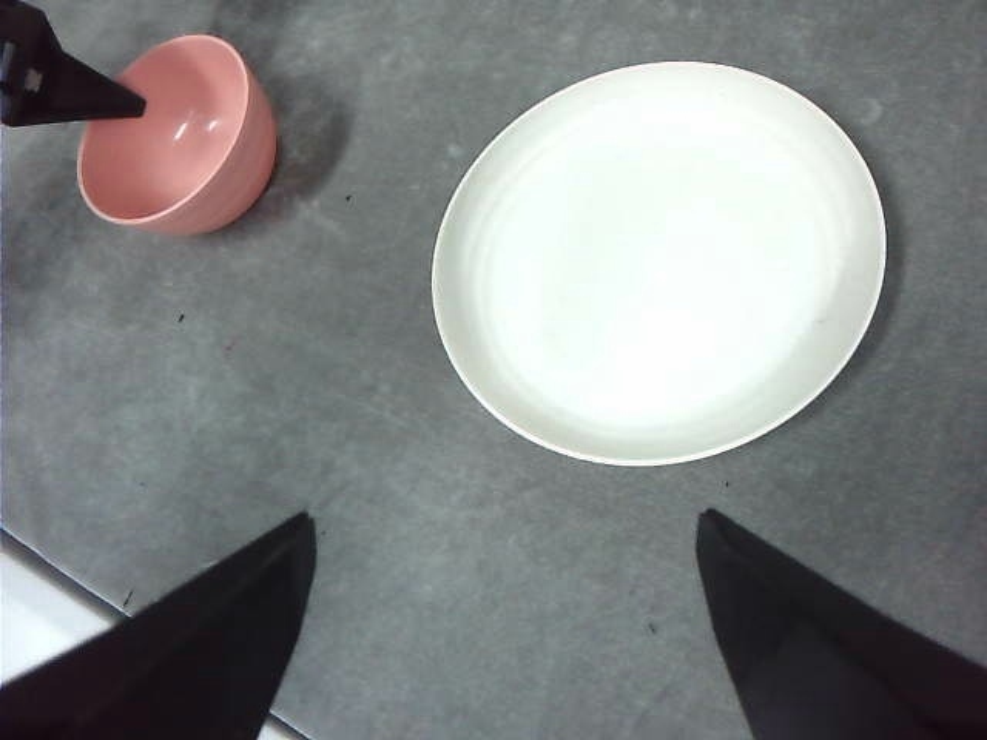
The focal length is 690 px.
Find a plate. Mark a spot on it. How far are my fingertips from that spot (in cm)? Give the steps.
Where the fingertips would meet: at (511, 534), depth: about 12.3 cm
Plate: at (662, 262), depth: about 33.8 cm
Forward = object depth - fingertip depth = 33.8 - 12.3 = 21.5 cm
Right of the fingertips: about 7.5 cm
Down from the fingertips: about -8.1 cm
Distance = sqrt(forward^2 + right^2 + down^2) = sqrt(21.5^2 + 7.5^2 + (-8.1)^2) = 24.2 cm
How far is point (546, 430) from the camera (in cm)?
31.4
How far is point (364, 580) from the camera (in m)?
0.33
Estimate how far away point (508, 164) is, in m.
0.36
